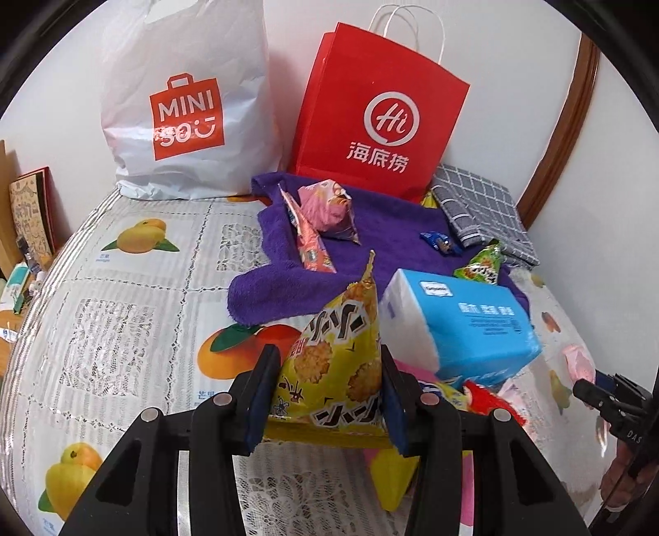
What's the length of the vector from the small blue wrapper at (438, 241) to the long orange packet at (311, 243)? 214 millimeters.
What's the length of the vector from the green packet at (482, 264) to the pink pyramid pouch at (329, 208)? 222 millimeters.
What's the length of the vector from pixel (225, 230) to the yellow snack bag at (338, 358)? 220 millimeters.
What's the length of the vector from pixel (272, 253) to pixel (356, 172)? 213 millimeters.
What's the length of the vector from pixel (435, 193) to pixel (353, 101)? 224 millimeters.
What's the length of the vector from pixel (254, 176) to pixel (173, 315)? 215 millimeters.
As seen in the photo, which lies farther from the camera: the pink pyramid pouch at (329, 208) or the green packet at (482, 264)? The green packet.
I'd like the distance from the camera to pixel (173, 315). 165 millimeters.
